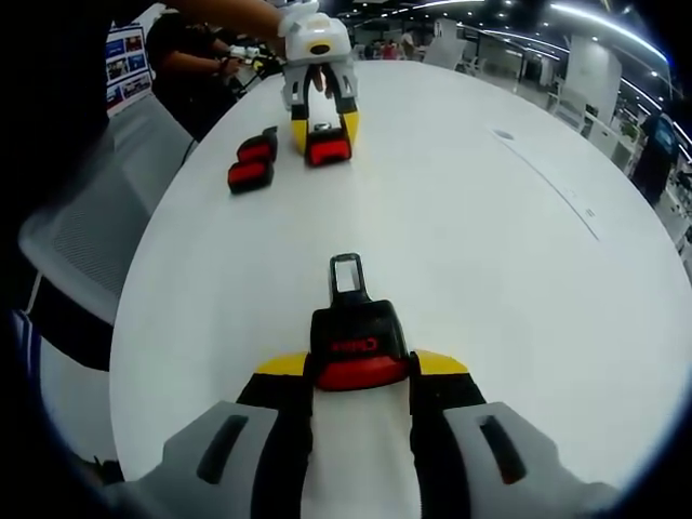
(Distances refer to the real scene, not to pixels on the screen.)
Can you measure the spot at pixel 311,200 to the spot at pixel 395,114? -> 288 millimeters.
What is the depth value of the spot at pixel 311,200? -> 222 millimeters.
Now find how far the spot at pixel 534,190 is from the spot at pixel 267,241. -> 320 millimeters.
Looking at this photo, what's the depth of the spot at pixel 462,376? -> 74 millimeters.
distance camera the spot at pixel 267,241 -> 192 millimeters.
